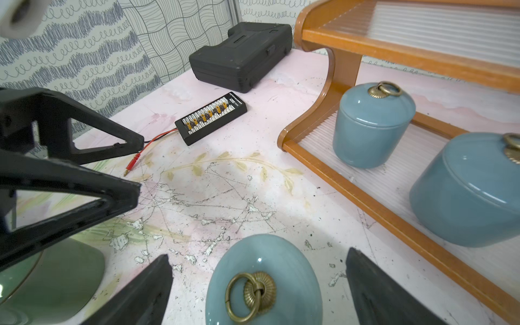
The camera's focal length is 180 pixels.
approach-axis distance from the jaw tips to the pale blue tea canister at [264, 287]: 0.8 centimetres
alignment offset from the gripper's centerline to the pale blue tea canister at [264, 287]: right: 0.4 centimetres, then down: 3.4 centimetres
